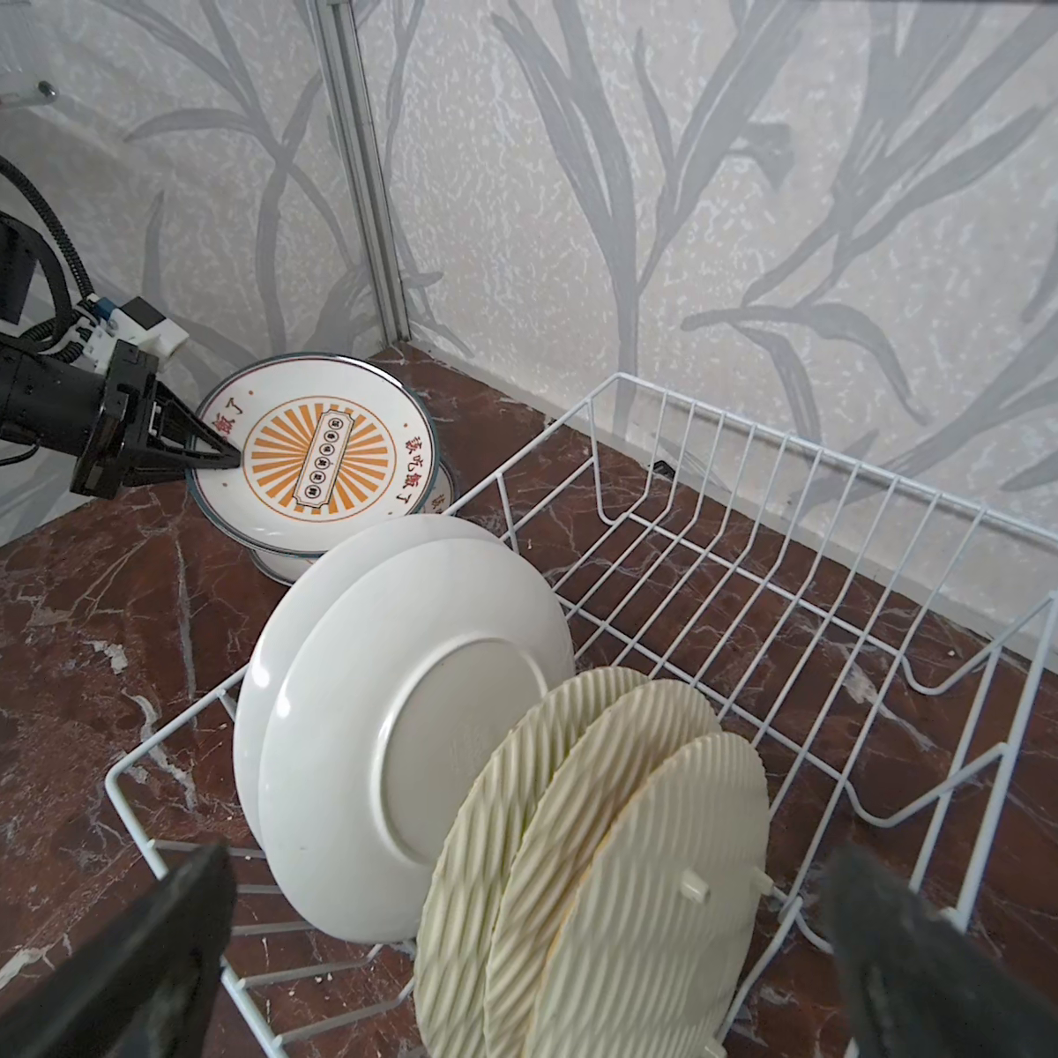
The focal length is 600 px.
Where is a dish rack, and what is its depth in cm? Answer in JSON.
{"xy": [749, 567], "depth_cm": 51.5}
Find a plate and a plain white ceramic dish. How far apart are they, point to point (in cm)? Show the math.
Plate: pixel (332, 431), depth ≈ 54.3 cm
Plain white ceramic dish: pixel (438, 648), depth ≈ 28.6 cm
Gap across the image ≈ 19.1 cm
Depth gap = 54.3 − 28.6 = 25.7 cm
Total distance = √(gap across the image² + depth gap²) = √(19.1² + 25.7²) = 32.0 cm
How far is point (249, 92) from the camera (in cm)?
63.7
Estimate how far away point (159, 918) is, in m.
0.077
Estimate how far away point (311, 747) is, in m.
0.258
